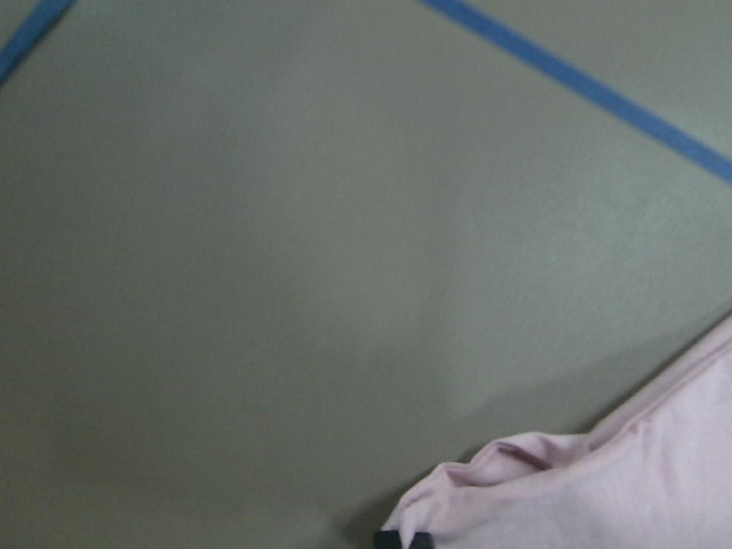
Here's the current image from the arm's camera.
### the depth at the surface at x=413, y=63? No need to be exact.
20 centimetres.

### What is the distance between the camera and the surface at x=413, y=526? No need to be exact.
18 centimetres.

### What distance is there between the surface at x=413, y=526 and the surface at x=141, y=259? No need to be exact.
13 centimetres.

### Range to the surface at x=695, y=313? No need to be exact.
20 centimetres.

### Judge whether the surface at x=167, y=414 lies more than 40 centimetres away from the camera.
No.

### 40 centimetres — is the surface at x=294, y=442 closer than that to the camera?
Yes.

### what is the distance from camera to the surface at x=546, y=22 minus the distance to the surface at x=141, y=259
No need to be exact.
3 centimetres.

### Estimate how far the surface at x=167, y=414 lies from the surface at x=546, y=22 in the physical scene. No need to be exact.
20 centimetres.

